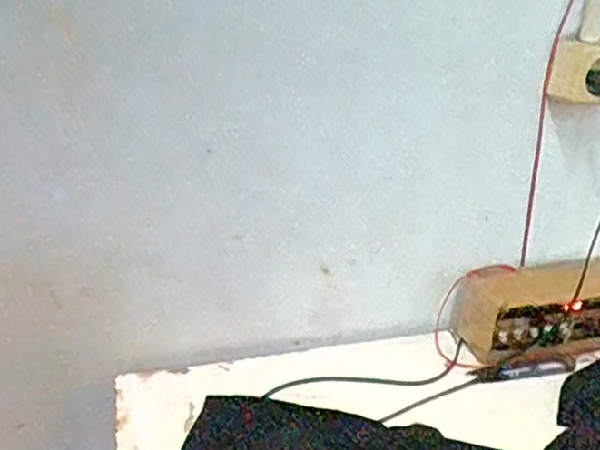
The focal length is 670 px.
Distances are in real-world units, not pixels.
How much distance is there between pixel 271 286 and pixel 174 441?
181 mm

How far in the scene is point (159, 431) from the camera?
609 millimetres

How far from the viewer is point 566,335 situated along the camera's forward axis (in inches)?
27.89

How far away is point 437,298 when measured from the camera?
74.9 centimetres

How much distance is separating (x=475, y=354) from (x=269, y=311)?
0.734ft

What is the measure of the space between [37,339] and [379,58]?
0.444 metres

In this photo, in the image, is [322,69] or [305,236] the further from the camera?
[305,236]

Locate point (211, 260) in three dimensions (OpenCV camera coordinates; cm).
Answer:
(-8.6, 3.5, 65.6)

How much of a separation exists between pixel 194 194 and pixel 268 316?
180mm

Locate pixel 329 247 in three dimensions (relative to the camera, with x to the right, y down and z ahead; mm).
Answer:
(30, 23, 702)

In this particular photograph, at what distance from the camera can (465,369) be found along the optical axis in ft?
2.259

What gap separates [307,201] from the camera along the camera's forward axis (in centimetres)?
67.0

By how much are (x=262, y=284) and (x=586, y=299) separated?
34.2 cm

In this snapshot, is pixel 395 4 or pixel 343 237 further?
pixel 343 237

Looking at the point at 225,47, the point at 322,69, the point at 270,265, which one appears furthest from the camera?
the point at 270,265

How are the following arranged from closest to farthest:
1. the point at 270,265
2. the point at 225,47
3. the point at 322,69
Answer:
the point at 225,47 → the point at 322,69 → the point at 270,265

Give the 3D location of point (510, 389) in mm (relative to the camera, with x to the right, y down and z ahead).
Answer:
(206, 161, 655)

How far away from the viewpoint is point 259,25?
1.779 feet

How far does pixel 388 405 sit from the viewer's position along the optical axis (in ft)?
2.086

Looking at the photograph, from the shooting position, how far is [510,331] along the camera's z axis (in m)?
0.695

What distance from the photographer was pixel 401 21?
2.090 ft

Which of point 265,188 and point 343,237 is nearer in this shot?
point 265,188

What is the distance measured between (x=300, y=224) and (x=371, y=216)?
0.271 ft
